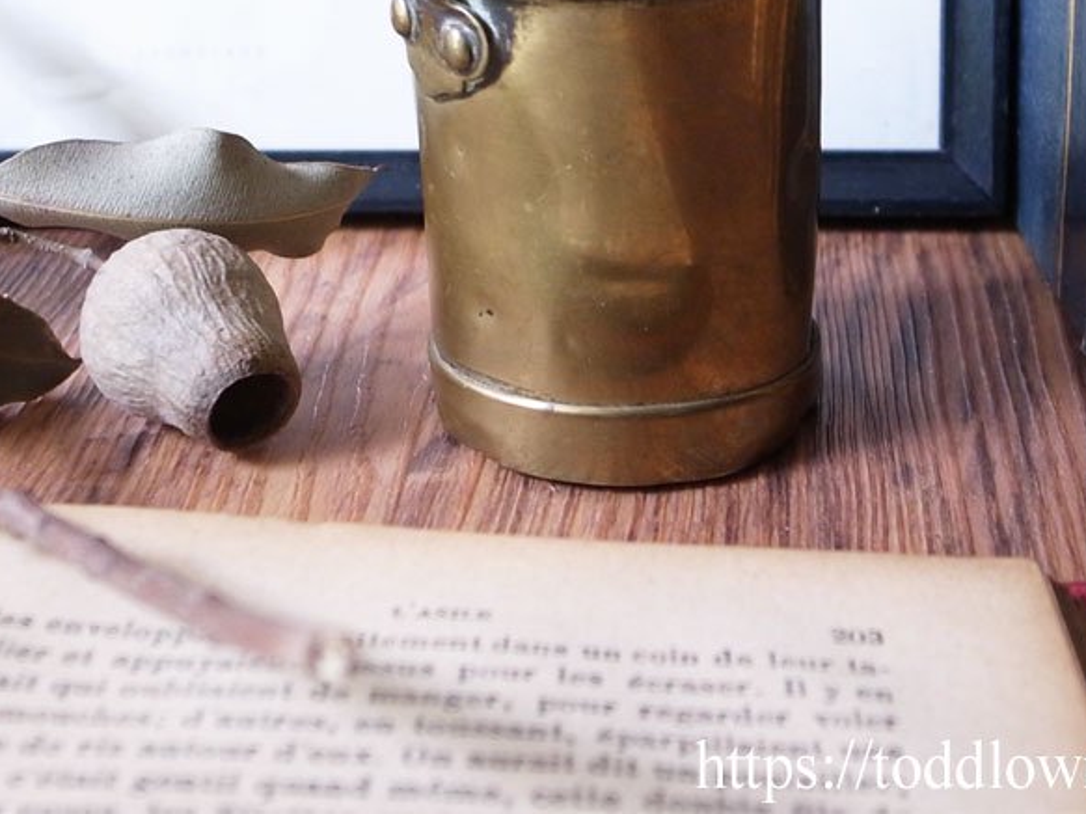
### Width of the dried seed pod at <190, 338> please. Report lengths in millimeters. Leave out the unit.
26

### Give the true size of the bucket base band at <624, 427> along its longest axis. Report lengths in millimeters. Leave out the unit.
48

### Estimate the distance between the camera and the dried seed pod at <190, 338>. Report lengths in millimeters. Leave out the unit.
389

